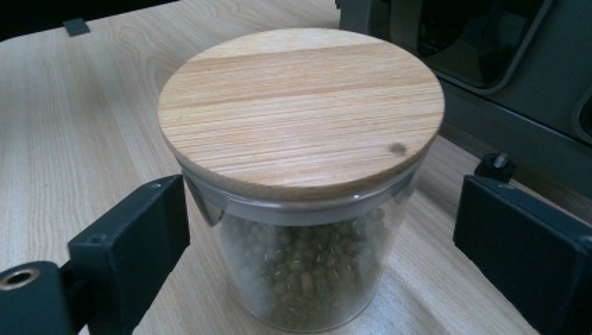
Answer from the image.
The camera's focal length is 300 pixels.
(1) Would you say the bean jar at <300, 189> or the surface at <159, 106> is farther from the camera?
Solution: The surface at <159, 106>.
(2) the surface at <319, 91> further than 12 centimetres from cam
(yes/no)
Solution: No.
(3) How far does the surface at <319, 59> lie from the point of view of this shot?
Solution: 10.3 centimetres.
(4) Find the depth of the surface at <293, 95>.
Solution: 8.8 centimetres.
